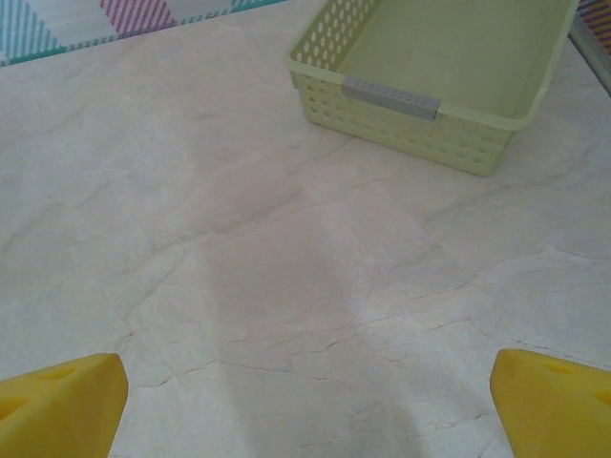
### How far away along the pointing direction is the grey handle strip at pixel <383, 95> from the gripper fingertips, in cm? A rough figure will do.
25 cm

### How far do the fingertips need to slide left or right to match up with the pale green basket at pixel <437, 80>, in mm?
142 mm to the right

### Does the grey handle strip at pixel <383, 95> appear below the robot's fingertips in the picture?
No

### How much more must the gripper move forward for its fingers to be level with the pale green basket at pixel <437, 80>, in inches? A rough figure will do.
14 in

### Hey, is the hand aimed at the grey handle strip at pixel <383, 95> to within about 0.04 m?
No

